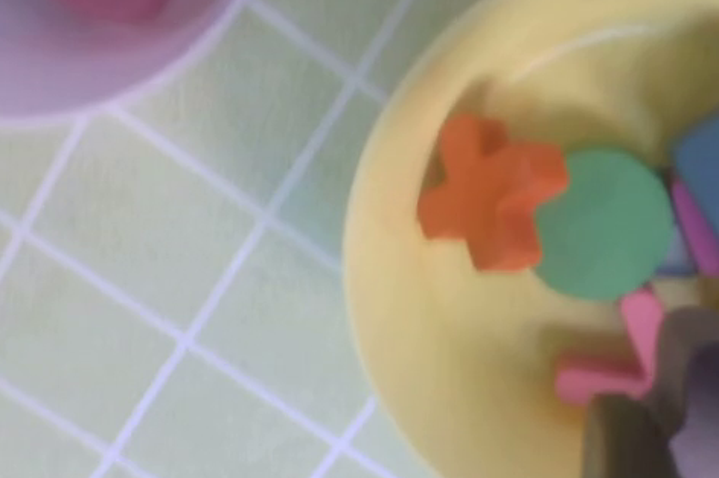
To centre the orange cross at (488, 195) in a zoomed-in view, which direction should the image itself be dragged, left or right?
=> left
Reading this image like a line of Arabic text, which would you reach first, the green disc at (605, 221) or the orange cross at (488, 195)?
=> the green disc
